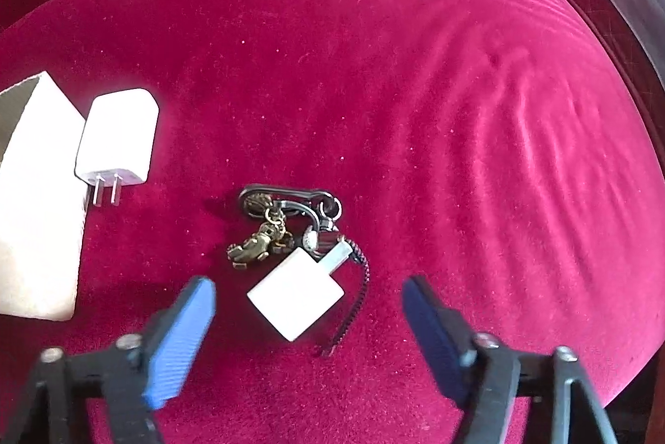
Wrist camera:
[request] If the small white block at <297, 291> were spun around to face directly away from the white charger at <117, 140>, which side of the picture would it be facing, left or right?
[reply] right
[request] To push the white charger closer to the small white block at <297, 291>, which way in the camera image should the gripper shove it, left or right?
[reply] right
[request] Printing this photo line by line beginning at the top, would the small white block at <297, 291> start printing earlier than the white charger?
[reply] no
